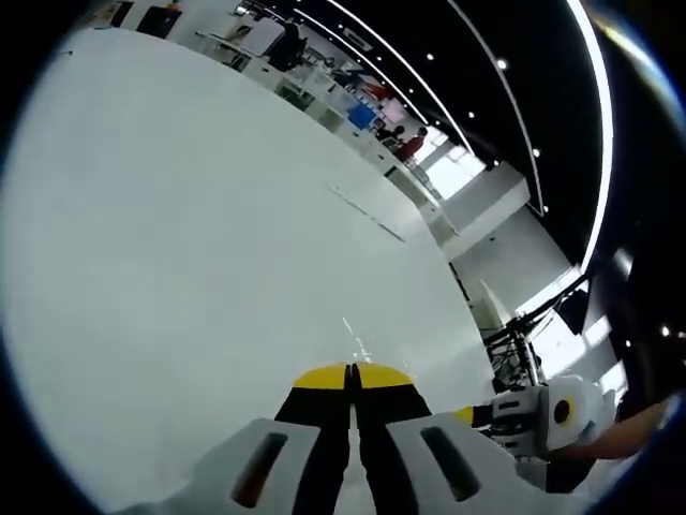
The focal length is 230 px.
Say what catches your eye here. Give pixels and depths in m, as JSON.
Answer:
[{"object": "table", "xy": [160, 215], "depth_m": 0.174}]

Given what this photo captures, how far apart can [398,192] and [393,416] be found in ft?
3.81

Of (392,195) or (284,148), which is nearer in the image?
(284,148)

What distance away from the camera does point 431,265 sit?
74.2 centimetres

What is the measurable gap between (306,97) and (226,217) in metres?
4.12

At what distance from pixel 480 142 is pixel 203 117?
18.201ft

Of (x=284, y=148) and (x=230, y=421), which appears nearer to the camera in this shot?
(x=230, y=421)

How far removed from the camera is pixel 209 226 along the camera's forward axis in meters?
0.22

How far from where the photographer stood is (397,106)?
16.058 ft

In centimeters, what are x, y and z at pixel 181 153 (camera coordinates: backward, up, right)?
(-23.8, 15.3, -24.2)

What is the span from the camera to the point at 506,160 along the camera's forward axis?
3465 millimetres

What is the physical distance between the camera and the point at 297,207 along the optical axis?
373mm

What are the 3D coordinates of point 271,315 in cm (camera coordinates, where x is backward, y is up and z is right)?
(-21.5, -5.7, -7.7)

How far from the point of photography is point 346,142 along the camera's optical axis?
209.1 centimetres

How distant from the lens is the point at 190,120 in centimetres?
28.9

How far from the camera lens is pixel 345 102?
6.220 feet

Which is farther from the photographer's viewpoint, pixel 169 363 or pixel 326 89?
pixel 326 89

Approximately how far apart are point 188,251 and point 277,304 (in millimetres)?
109
